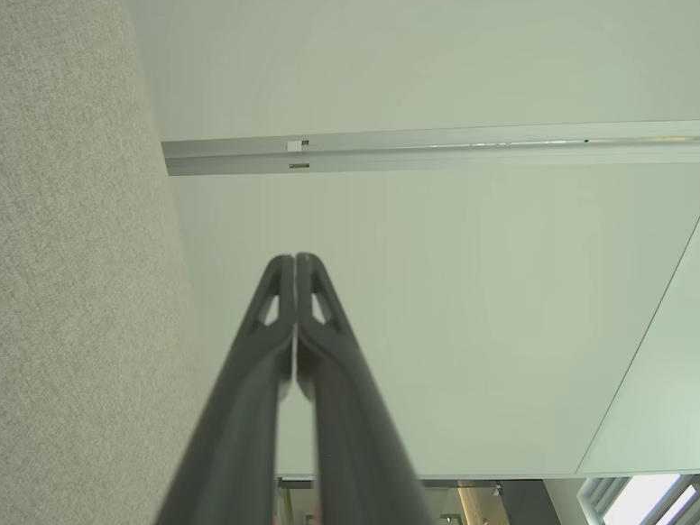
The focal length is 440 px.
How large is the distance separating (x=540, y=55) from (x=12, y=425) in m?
0.795

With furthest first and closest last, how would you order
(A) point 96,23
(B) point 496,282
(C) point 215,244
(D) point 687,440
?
(D) point 687,440 → (B) point 496,282 → (C) point 215,244 → (A) point 96,23

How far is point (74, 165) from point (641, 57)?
0.826 m

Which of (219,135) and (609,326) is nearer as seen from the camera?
(219,135)

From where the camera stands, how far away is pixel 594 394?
116.6 centimetres

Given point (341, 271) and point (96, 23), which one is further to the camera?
point (341, 271)

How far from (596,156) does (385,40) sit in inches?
16.64

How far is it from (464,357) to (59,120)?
99.8 cm

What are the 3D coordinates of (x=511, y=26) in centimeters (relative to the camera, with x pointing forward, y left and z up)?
(67.8, -24.2, 35.5)

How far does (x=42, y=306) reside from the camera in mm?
205

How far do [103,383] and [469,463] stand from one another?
124.0cm

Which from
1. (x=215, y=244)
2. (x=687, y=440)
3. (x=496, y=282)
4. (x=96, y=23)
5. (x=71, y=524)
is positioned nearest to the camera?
(x=71, y=524)

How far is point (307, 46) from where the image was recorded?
654 millimetres

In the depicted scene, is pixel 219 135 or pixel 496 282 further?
pixel 496 282

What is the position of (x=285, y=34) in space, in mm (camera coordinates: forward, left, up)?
(641, 94, 346)

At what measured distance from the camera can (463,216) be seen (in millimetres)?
865

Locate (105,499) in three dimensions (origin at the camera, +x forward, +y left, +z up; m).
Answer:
(0.268, 0.157, -0.155)

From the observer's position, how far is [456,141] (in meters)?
0.772

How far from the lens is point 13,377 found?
7.27 inches

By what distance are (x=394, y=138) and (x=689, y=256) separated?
655 mm

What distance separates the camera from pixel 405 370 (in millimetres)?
1088

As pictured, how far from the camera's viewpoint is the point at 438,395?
3.755 feet

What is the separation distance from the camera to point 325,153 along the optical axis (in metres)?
0.760
